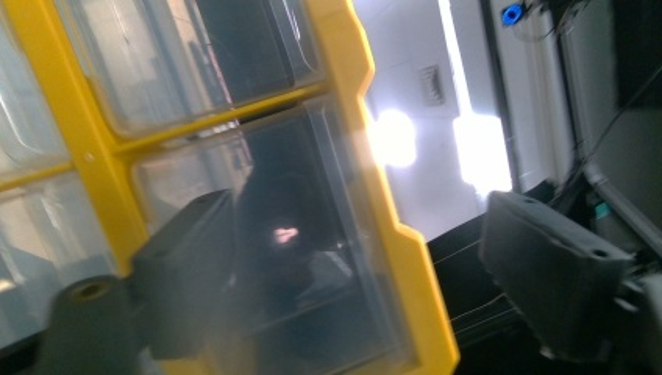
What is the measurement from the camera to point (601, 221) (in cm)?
127.9

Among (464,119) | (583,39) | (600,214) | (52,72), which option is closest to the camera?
(52,72)

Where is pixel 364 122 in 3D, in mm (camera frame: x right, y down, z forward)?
(13, -24, 126)

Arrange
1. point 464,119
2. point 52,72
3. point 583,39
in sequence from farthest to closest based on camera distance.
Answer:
point 464,119
point 583,39
point 52,72

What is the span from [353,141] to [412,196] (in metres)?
2.601

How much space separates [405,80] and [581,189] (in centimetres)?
165.9

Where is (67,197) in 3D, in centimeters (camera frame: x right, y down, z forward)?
(-9.7, 0.4, 12.4)

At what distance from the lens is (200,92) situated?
0.127m

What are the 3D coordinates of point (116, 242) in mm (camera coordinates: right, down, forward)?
(-77, 20, 121)

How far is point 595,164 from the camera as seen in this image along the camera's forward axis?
4.085 feet

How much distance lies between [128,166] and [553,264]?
136 mm

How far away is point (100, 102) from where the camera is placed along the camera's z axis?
12.1 cm

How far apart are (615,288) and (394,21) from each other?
2817 mm

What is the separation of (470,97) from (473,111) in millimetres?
133

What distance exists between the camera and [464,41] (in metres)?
2.335

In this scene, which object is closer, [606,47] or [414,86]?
[606,47]

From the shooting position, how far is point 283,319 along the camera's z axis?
0.135m

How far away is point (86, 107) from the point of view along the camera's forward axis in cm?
11.6

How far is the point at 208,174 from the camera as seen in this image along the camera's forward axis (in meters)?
0.128

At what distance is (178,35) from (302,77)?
0.047 metres

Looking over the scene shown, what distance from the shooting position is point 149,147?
0.410 feet

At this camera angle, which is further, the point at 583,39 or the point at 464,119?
the point at 464,119

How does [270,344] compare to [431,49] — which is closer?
[270,344]
